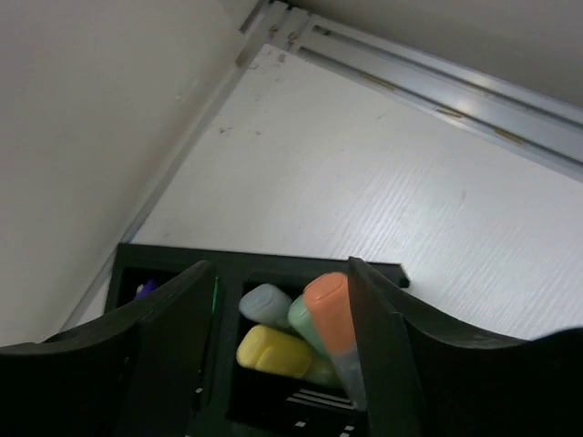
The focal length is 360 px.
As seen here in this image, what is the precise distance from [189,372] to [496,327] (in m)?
0.248

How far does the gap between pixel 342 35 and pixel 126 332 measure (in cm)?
40.5

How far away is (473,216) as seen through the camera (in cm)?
29.5

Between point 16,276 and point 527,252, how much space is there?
1.522ft

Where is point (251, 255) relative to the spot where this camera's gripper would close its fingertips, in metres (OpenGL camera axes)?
(-0.019, 0.000, -0.059)

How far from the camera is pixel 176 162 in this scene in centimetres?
42.2

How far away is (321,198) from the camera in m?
0.344

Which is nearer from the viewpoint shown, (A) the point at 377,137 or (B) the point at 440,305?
(B) the point at 440,305

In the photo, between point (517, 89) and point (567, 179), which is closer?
point (567, 179)

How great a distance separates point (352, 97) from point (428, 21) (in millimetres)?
93

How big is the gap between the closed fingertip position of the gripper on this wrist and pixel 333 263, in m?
0.050

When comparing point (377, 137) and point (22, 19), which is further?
point (377, 137)

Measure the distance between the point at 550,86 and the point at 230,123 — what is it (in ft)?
1.008

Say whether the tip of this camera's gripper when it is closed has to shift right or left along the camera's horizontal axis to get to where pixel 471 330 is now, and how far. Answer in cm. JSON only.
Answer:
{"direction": "right", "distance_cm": 4.4}

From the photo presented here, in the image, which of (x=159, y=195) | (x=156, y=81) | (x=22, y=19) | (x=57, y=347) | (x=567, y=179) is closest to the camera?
(x=57, y=347)

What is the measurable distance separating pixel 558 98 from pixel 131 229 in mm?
452

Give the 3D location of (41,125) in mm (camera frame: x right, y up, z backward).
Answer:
(-212, 81, -300)

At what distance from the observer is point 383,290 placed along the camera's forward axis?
105 mm

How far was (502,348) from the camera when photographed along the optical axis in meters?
0.041

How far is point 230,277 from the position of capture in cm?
21.0

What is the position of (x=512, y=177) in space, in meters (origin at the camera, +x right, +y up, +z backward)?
(0.179, 0.035, -0.292)

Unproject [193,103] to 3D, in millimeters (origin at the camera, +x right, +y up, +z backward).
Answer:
(-115, 137, -416)

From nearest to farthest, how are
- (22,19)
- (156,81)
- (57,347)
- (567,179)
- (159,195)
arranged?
1. (57,347)
2. (22,19)
3. (567,179)
4. (156,81)
5. (159,195)

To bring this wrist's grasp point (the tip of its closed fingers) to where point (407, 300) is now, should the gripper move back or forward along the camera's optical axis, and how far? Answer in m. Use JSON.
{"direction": "back", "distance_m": 0.052}

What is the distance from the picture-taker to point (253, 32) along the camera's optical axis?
434mm

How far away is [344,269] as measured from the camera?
188 mm

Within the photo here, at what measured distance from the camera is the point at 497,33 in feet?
0.958
